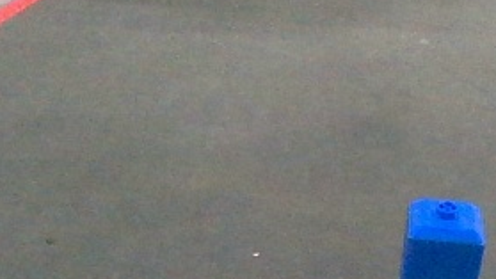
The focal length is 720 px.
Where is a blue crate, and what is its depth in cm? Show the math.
Pixel: (445, 237)
Opposite edges: (402, 262), (481, 270)
Apparent span = sqrt((481 - 402)^2 + (270 - 262)^2) = 79 px
Real span: about 4.7 cm
Depth = focal length * real span / apparent span = 720 * 4.7 / 79 = 42.8 cm
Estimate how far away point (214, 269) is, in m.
0.498
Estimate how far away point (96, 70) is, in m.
0.864
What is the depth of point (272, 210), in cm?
57.5
